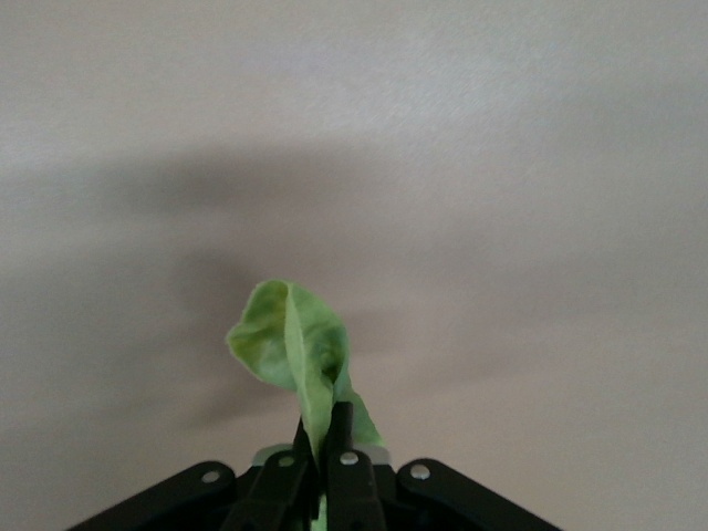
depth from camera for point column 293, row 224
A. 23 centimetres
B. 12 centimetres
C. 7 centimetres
A
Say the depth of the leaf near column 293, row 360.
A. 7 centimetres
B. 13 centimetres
B
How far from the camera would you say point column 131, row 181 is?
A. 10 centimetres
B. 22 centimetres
B
